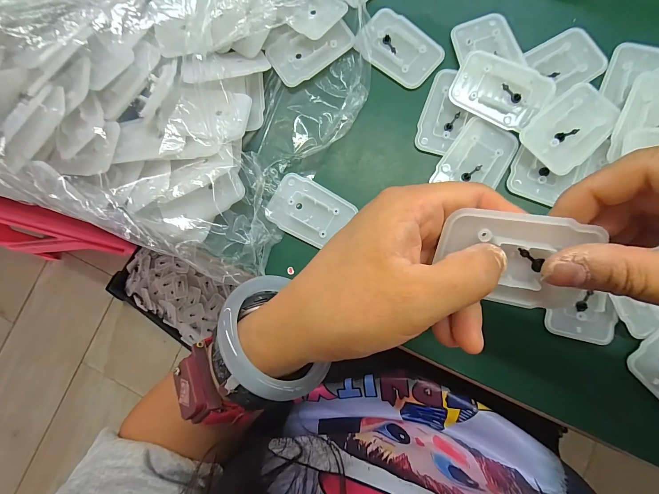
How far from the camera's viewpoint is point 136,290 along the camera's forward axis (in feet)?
3.25

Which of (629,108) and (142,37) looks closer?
(629,108)

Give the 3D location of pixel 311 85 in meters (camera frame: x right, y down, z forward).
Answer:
(-0.015, -0.135, 0.257)

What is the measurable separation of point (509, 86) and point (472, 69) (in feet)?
0.10

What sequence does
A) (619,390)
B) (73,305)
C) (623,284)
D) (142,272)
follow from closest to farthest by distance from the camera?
(623,284) < (619,390) < (142,272) < (73,305)

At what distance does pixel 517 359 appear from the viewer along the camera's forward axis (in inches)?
8.69

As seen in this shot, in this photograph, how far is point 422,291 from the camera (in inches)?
4.40

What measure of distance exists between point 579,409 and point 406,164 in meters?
0.21

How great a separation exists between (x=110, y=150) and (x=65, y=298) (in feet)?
4.25

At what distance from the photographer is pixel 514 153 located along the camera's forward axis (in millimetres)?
228

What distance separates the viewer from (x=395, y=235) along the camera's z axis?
122mm

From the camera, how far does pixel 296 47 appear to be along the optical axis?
0.840ft

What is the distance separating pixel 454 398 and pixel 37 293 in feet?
4.97

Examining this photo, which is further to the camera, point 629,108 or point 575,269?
point 629,108

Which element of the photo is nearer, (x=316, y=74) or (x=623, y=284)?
(x=623, y=284)

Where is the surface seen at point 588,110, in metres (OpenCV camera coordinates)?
(0.185, -0.097, 0.219)

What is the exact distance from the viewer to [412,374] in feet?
0.86

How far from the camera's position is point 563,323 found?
21.1 centimetres

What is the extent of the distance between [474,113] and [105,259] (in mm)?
1301

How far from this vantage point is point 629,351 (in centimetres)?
20.3

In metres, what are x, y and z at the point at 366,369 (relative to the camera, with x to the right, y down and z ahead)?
(0.033, 0.107, 0.270)

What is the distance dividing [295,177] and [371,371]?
17.8 centimetres

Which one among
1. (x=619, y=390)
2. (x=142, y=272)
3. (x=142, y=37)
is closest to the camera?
(x=619, y=390)
